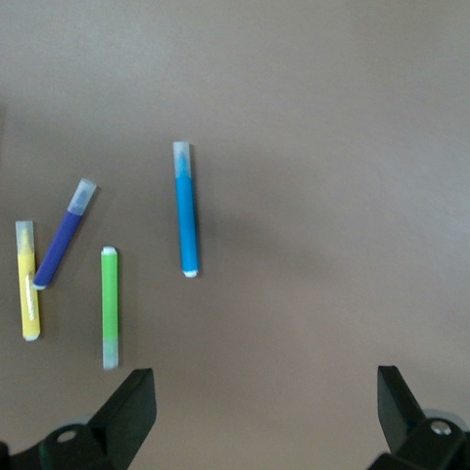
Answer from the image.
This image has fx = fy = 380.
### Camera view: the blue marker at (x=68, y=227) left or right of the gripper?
Left.

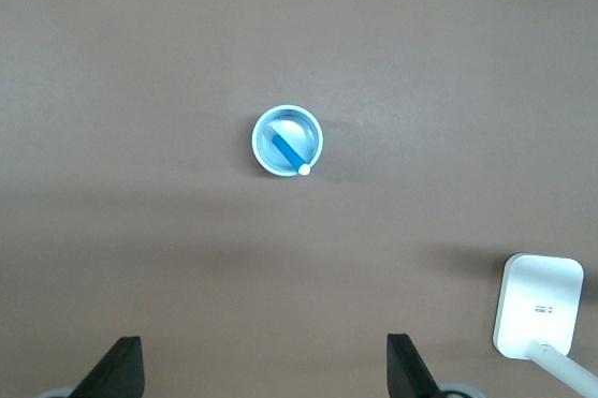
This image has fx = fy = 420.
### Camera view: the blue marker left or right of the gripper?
Right.

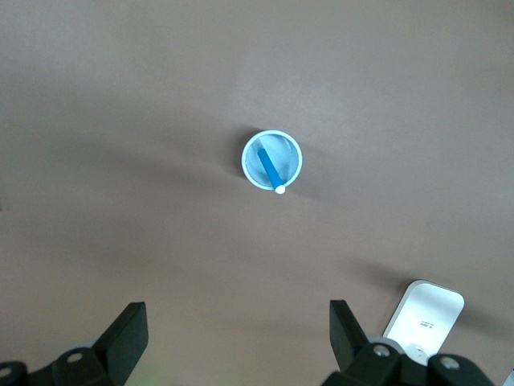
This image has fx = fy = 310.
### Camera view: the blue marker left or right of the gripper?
Right.

